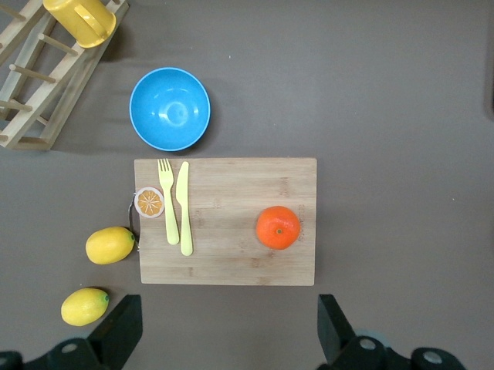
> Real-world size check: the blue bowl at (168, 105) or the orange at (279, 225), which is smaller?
the orange
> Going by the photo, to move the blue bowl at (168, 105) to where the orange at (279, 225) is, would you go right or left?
right
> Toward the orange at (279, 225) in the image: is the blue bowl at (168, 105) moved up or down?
down
